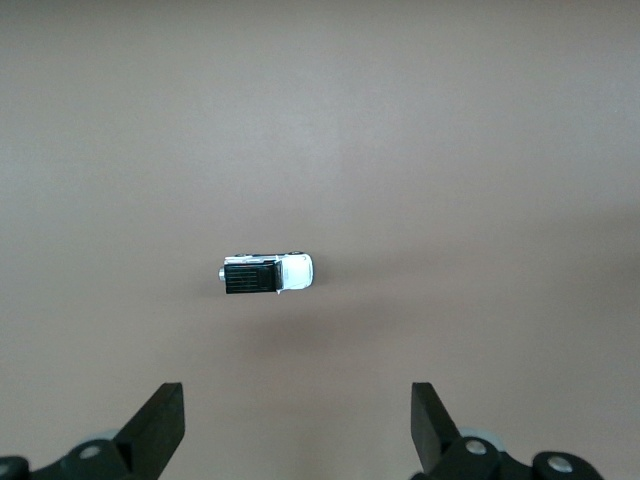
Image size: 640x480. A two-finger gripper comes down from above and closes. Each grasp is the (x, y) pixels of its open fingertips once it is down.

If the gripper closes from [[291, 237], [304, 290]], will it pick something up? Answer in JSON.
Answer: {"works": false, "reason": "off_balance"}

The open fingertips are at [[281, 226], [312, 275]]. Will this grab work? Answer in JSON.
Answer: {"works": false, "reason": "finger_hits_object"}

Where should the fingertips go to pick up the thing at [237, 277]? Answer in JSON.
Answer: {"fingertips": [[267, 249], [270, 293]]}

